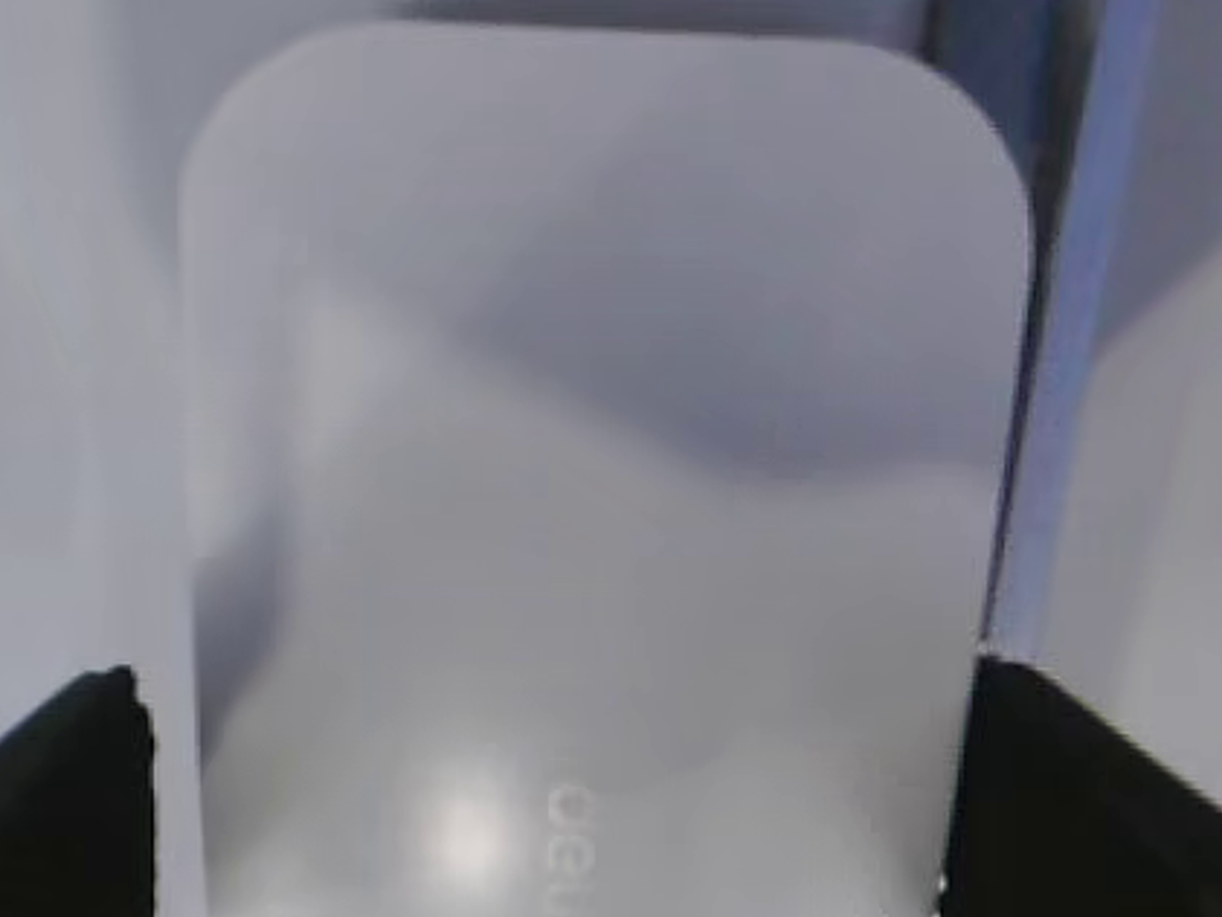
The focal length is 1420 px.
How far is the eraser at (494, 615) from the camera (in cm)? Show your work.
True size ~ 6.1 cm
Opposite edges: (198, 615), (982, 615)
Size in pixels = 982 - 198 = 784 px
Distance = focal length * true size / size in pixels = 1420 * 6.1 / 784 = 11.0 cm
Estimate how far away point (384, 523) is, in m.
0.11
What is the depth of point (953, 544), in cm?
10.8
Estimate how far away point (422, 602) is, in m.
0.11
